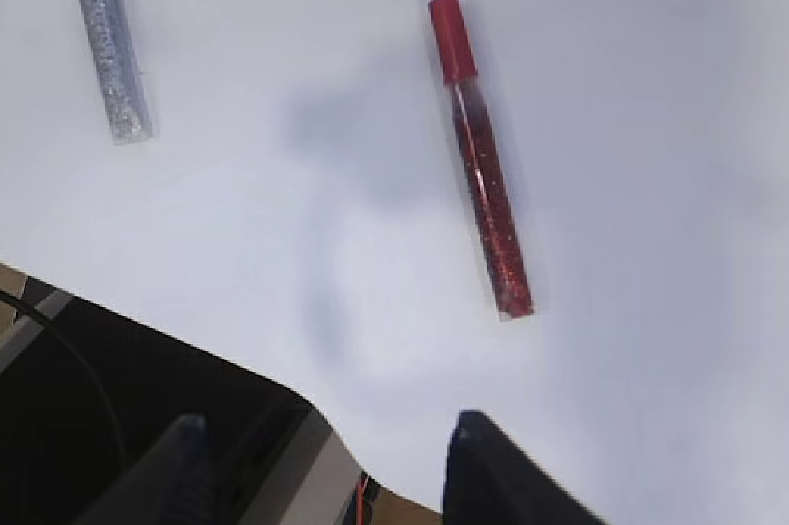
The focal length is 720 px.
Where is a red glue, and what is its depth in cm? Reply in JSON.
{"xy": [482, 156], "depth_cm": 28.6}
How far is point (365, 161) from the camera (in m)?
0.30
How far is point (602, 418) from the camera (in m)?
0.30
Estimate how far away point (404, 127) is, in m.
0.30
